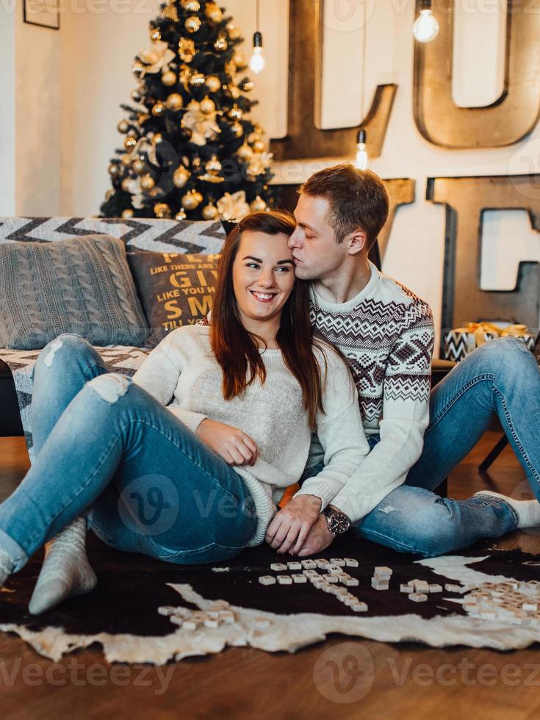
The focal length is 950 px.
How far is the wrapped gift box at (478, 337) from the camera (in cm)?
333.8
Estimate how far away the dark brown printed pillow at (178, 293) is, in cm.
303.5
